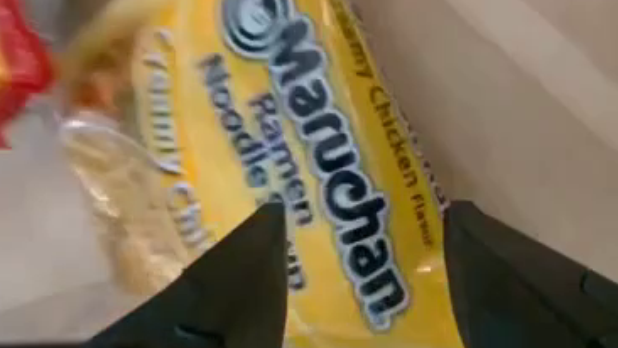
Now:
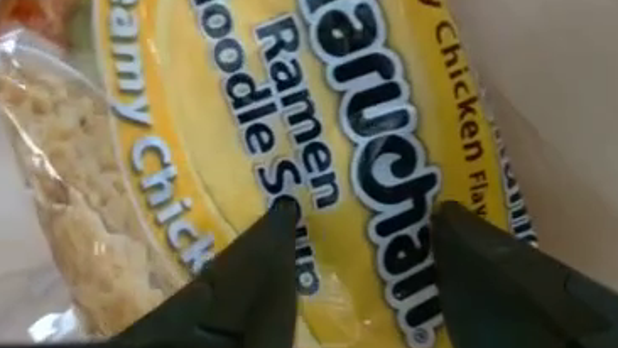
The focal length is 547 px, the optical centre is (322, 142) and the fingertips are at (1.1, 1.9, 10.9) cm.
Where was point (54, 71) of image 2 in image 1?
[113, 140]
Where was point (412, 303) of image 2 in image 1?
[375, 297]
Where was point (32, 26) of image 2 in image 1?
[95, 108]
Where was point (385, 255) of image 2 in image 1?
[350, 260]
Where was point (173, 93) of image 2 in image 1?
[197, 149]
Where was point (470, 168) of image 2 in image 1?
[410, 192]
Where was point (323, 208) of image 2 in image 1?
[303, 226]
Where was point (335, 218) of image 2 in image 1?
[311, 233]
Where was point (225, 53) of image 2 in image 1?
[229, 119]
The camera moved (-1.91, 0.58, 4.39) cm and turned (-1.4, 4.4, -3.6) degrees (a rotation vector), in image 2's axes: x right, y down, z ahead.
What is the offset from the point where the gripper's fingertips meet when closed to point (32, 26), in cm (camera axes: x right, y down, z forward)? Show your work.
Match in image 1: (95, 108)
Lens distortion: small
Without the rotation = (95, 108) rotated by (1.4, -4.4, 3.6) degrees = (47, 77)
Shift in y = 77 - 26 = 51 px
Pixels from centre = 77 - 142 = -65 px
Depth = (focal length * move down - pixels from centre * move ahead) / shift = (547 * 0.58 - (-65) * 4.39) / 51 = (317.26 - (-285.35)) / 51 = 602.61 / 51 = 11.8 cm
Right of the camera = (x - centre x) * depth / focal length = (32 - 322) * 11.8 / 547 = -6.3 cm
Down from the camera = (y - centre y) * depth / focal length = (26 - 142) * 11.8 / 547 = -2.5 cm
From the fingertips = (right, down, depth) - fingertips = (-6.3, -2.5, 11.8) - (1.1, 1.9, 10.9) = (-7.4, -4.4, 0.9) cm
Between the fingers? no
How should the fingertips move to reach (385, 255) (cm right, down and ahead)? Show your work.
Match in image 1: (350, 260)
Lens distortion: small
Without the rotation = (350, 260) rotated by (1.4, -4.4, 3.6) degrees = (301, 246)
Shift in x = 301 - 385 = -84 px
Pixels from centre = 301 - 322 = -21 px
Depth = (focal length * move right - pixels from centre * move ahead) / shift = (547 * (-1.91) - (-21) * 4.39) / (-84) = (-1044.77 - (-92.19)) / (-84) = -952.58 / (-84) = 11.3 cm
Right of the camera = (x - centre x) * depth / focal length = (385 - 322) * 11.3 / 547 = 1.3 cm
Down from the camera = (y - centre y) * depth / focal length = (255 - 142) * 11.3 / 547 = 2.3 cm
From the fingertips = (right, down, depth) - fingertips = (1.3, 2.3, 11.3) - (1.1, 1.9, 10.9) = (0.2, 0.4, 0.4) cm
Between the fingers? yes
